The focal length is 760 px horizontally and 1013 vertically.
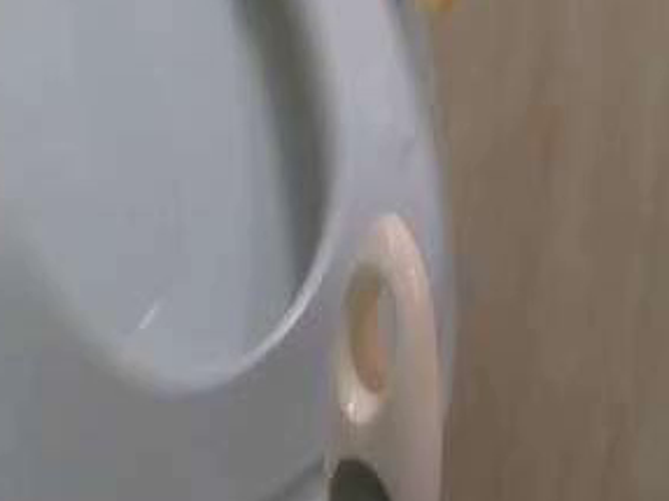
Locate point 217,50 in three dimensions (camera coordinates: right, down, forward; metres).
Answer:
(-0.071, -0.091, 0.482)

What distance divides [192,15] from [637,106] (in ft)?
1.47

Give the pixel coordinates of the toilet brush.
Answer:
(383,425)

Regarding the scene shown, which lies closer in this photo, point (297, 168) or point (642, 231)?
point (297, 168)

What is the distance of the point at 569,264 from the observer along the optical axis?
0.76 metres

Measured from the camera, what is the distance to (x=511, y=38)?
835 mm

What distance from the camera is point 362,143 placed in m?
0.45

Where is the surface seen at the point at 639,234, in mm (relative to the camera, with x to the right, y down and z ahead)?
(286, -10, 710)

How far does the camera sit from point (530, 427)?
0.77 meters

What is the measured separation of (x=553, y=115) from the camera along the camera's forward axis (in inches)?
31.02

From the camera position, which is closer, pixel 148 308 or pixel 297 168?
pixel 148 308

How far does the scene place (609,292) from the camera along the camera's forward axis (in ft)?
2.38

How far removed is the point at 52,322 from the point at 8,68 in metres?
0.12

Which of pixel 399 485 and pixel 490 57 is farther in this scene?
pixel 490 57

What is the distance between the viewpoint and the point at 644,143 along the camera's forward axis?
718mm

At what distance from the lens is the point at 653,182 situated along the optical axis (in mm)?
707

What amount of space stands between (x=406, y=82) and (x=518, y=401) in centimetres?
37.6

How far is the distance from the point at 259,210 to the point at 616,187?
0.40m
